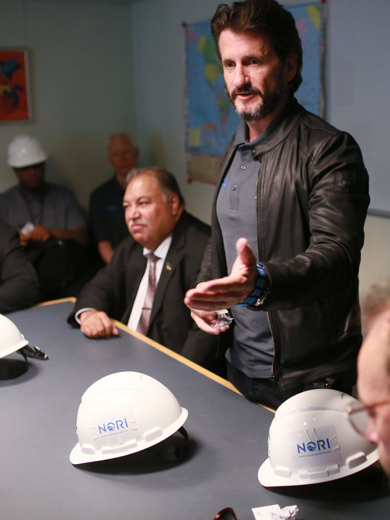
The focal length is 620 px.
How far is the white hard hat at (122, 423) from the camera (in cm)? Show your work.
Endpoints: (72, 449), (188, 414)
True size ≈ 28.7 cm
Size in the image = √((188 − 72)² + (449 − 414)²) = 121 px
Depth = focal length × true size ÷ size in the image = 620 × 28.7 ÷ 121 = 147.1 cm
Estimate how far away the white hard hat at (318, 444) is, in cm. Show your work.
Endpoints: (268, 446), (376, 446)
True size ≈ 23.0 cm
Size in the image = 376 − 268 = 108 px
Depth = focal length × true size ÷ size in the image = 620 × 23.0 ÷ 108 = 132.0 cm
